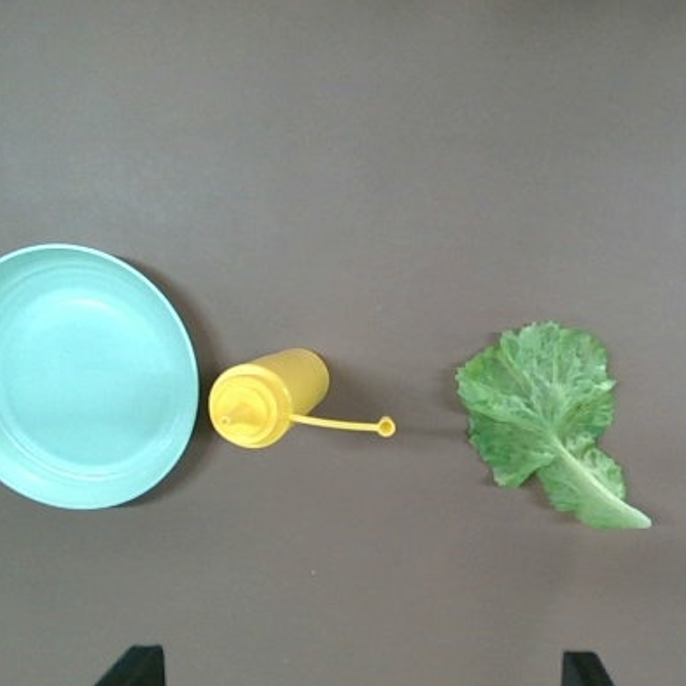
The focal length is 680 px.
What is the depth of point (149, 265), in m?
0.508
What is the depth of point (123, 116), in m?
0.490
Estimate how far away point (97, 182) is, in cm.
50.0
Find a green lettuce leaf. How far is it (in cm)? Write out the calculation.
Position in the image: (536, 391)
Opposite edges: (522, 330), (568, 511)
Apparent span = √((568 - 522)² + (511 - 330)²) = 187 px
True span ≈ 13.9 cm
Depth = focal length · true span / apparent span = 680 · 13.9 / 187 = 50.5 cm
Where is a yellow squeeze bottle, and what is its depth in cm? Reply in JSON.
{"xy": [266, 394], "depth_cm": 37.0}
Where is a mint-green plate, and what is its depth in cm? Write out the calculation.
Position in the image: (65, 359)
Opposite edges: (69, 245), (69, 506)
Apparent span = 506 - 245 = 261 px
True span ≈ 19.7 cm
Depth = focal length · true span / apparent span = 680 · 19.7 / 261 = 51.3 cm
